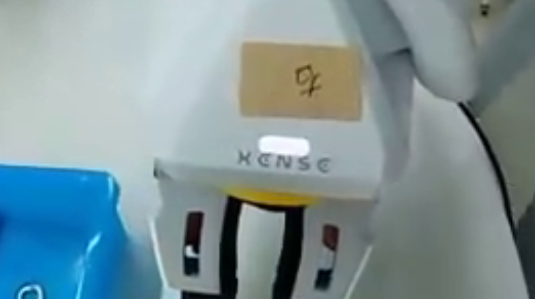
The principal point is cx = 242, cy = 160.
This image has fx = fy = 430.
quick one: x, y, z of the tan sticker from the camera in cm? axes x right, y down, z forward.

(0.9, -1.5, 8.8)

